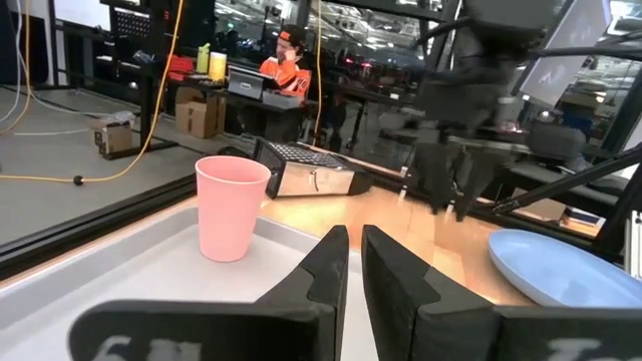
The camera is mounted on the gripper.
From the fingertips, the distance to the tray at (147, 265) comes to 0.308 metres.
